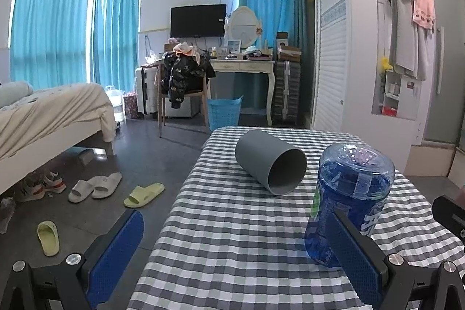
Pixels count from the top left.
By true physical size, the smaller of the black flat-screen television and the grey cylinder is the grey cylinder.
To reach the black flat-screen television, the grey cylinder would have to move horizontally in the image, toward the left.
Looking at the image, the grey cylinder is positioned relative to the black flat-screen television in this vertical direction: down.
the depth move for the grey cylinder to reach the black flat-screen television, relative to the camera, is farther
